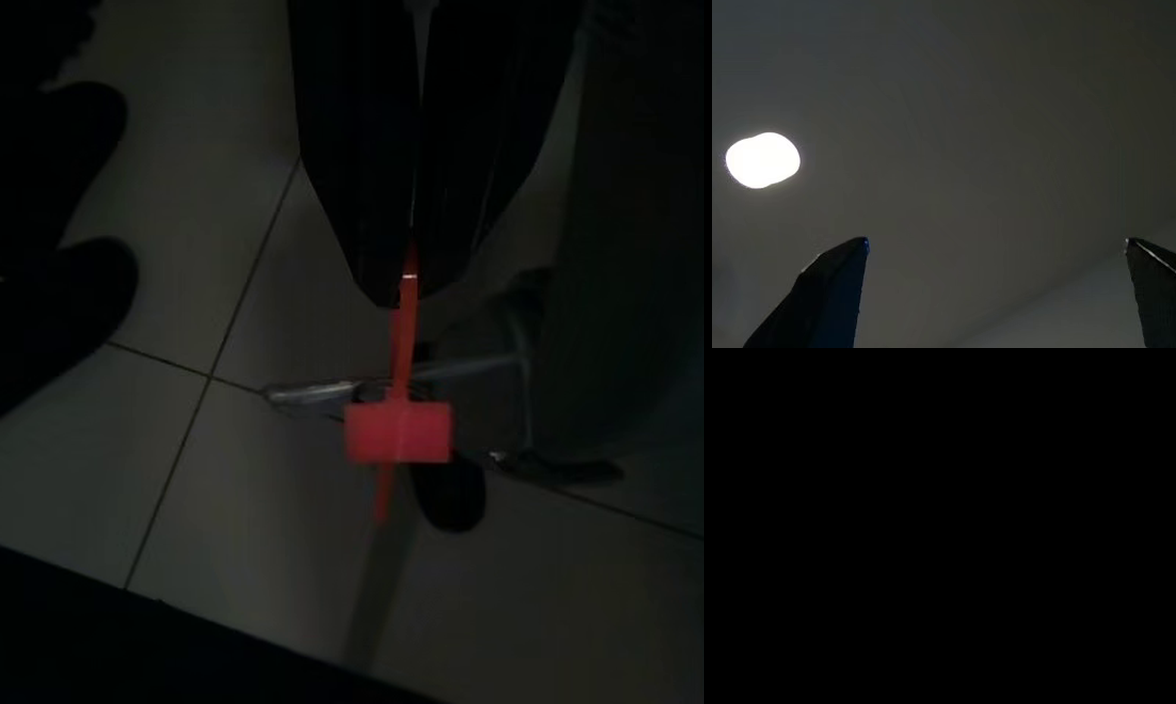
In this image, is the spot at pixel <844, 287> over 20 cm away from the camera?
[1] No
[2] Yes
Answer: [1] No
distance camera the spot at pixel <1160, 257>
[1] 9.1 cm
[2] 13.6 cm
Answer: [1] 9.1 cm
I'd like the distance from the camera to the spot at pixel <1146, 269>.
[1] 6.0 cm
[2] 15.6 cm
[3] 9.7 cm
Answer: [3] 9.7 cm
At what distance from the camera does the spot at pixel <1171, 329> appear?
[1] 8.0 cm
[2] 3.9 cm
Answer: [1] 8.0 cm
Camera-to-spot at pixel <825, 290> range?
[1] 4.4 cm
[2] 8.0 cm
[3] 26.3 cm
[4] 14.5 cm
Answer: [2] 8.0 cm
